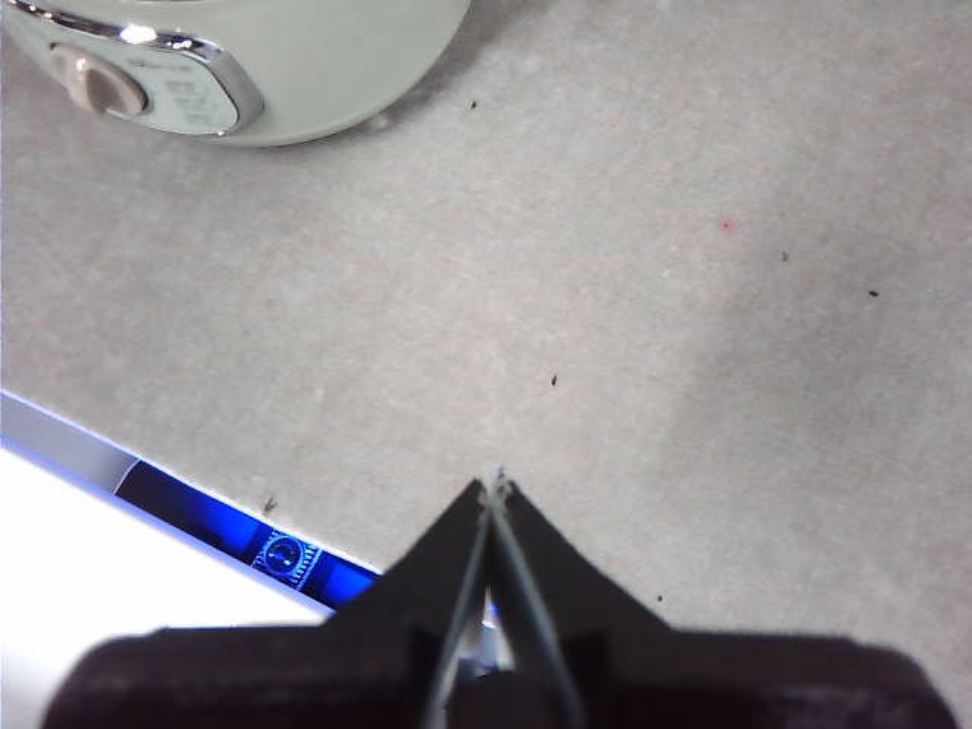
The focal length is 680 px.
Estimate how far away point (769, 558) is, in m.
0.362
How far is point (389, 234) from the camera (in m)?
0.385
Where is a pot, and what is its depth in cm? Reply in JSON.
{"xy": [306, 63], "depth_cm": 30.9}
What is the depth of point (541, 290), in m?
0.383
